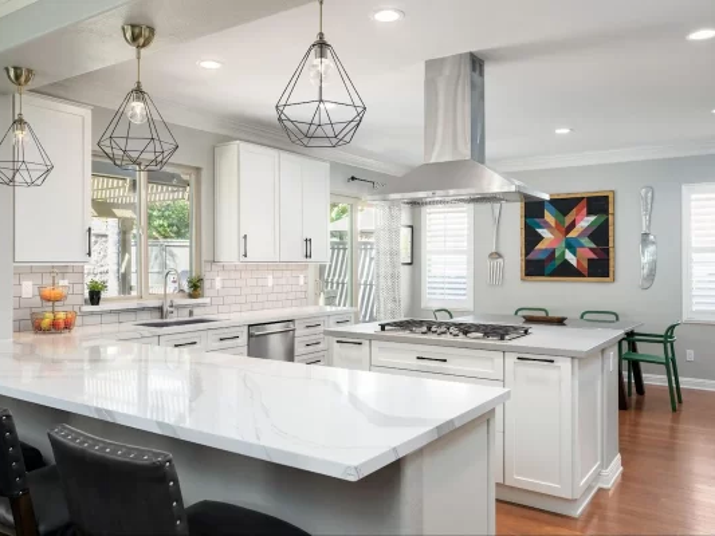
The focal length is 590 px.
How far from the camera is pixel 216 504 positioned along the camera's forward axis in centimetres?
163

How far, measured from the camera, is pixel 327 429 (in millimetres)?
1485

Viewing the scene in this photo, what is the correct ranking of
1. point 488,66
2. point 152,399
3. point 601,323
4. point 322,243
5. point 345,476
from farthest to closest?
point 322,243, point 601,323, point 488,66, point 152,399, point 345,476

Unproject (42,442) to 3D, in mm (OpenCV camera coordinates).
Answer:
(-1294, 718, 2406)

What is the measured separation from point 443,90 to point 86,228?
2.42 meters

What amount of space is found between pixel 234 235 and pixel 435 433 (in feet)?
12.2

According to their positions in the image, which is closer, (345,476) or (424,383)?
(345,476)

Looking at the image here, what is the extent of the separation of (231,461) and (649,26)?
9.85 ft

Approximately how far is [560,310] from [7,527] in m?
6.36

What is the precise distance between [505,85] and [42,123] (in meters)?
3.03

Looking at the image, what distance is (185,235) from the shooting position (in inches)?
194

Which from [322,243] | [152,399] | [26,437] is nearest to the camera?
[152,399]

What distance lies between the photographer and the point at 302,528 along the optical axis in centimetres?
174

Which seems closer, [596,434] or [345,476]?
[345,476]

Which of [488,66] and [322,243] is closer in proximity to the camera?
[488,66]

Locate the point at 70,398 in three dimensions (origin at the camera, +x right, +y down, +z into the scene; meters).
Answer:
(-0.88, 0.40, 1.80)

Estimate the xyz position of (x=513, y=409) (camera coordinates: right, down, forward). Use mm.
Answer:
(843, 767, 3250)

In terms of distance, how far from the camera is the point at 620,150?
6643mm

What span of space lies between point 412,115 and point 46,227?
119 inches

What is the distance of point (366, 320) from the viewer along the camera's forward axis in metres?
7.35

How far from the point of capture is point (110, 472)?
4.07 feet

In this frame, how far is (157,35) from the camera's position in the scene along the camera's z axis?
2512 millimetres

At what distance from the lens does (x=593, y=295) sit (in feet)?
22.6
